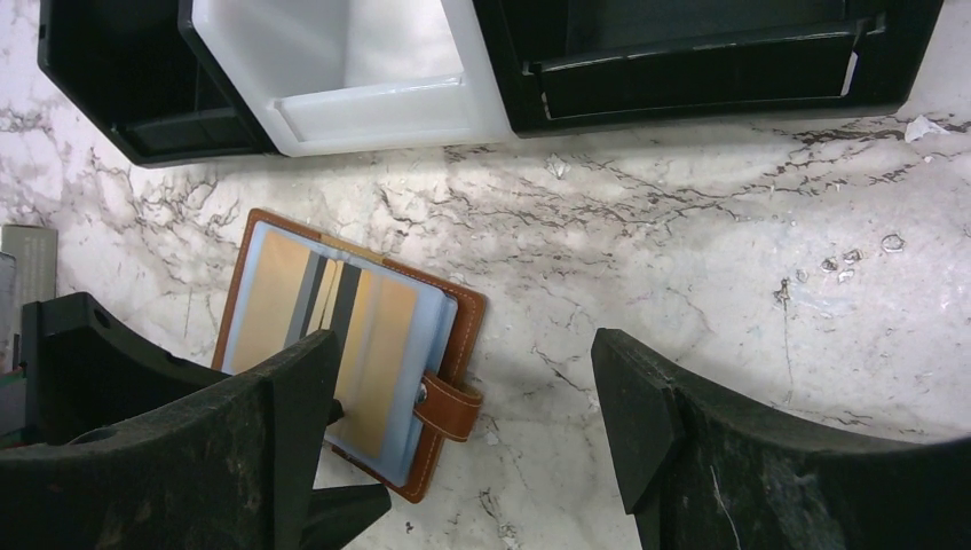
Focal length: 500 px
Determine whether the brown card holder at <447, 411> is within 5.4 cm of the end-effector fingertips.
no
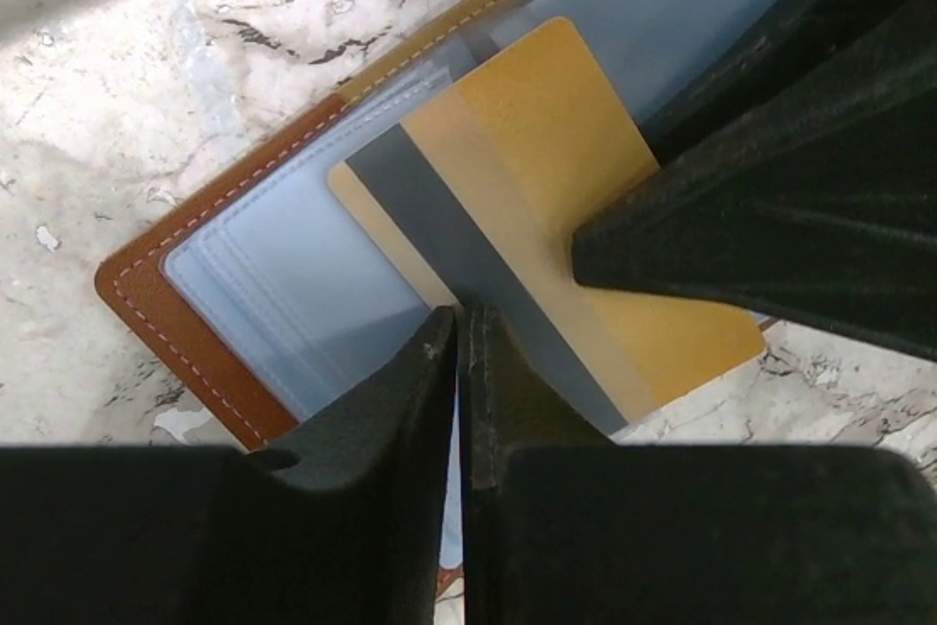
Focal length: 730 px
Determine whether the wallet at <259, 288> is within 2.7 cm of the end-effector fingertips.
no
